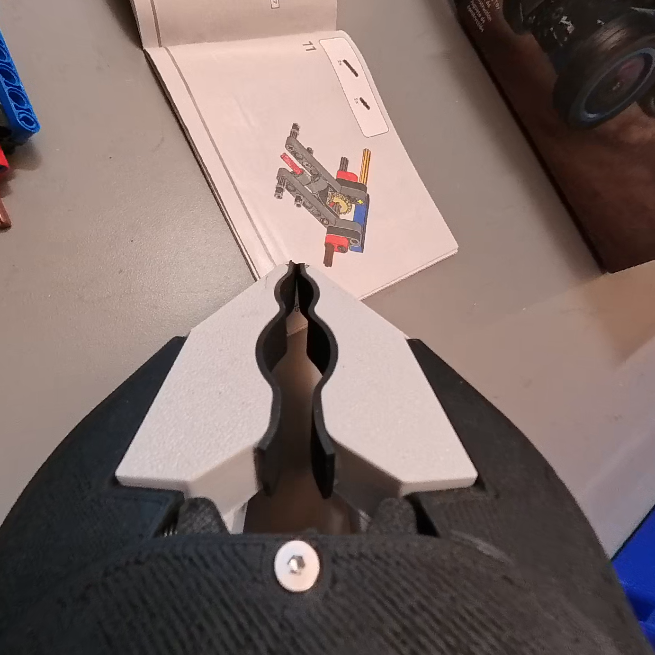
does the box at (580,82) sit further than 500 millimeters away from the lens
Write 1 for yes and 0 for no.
0

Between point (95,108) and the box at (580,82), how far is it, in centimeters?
23.7 centimeters

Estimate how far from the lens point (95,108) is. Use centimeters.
13.6 centimeters

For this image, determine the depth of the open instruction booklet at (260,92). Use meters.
0.164 meters

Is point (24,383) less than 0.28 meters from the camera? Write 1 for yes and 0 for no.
1

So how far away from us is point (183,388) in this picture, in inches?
3.1 inches

